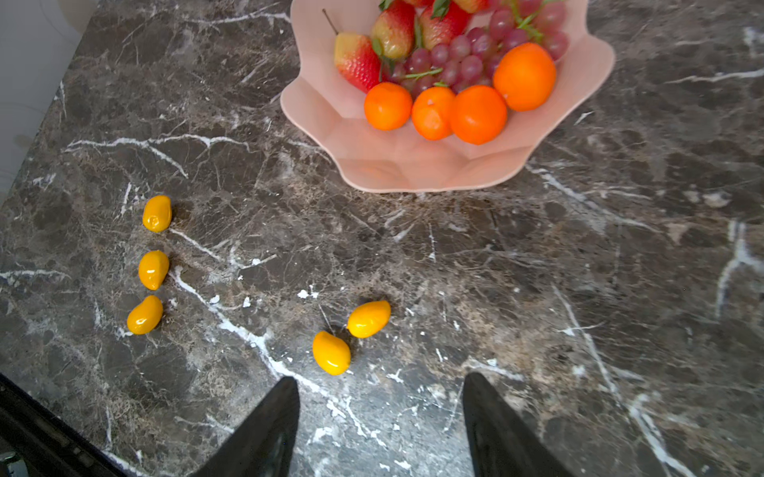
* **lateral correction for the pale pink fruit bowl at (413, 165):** right
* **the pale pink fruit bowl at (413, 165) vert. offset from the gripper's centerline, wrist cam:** up: 3.4 centimeters
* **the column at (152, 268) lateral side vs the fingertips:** left
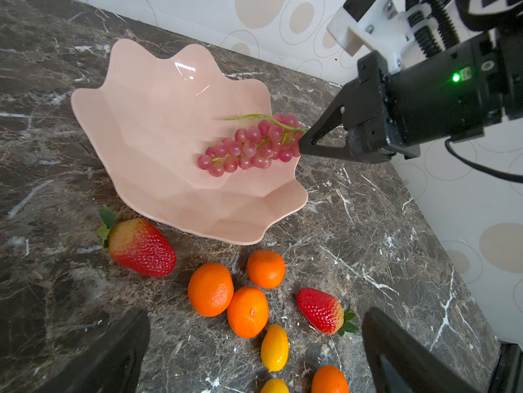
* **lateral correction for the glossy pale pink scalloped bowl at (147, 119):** left
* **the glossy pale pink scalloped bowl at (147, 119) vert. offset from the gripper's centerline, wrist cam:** up: 4.8 centimeters
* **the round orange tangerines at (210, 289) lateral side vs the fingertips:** left
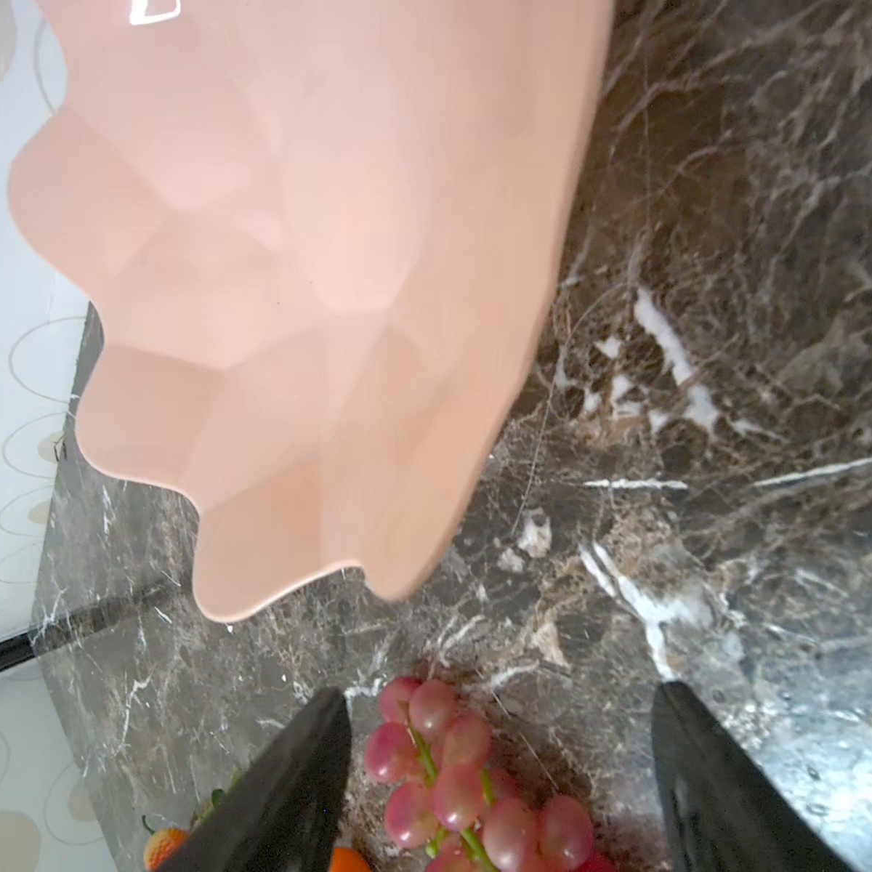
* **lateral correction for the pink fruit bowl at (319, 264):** left
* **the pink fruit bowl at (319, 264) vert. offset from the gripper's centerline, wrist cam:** up: 5.4 centimeters
